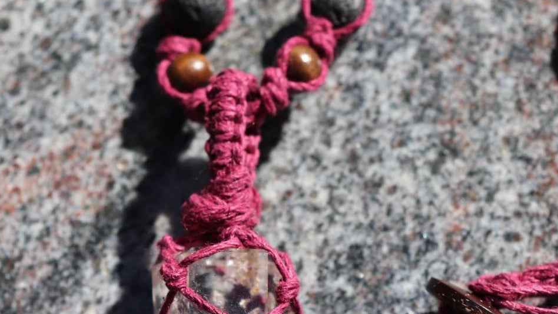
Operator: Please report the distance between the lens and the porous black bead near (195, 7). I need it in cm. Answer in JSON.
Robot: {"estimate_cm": 18.0}
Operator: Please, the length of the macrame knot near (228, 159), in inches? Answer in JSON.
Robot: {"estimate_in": 0.9}
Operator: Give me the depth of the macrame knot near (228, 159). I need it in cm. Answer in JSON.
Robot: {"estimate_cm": 16.6}
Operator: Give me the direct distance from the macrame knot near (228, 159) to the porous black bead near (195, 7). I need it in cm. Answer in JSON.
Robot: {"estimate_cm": 2.7}
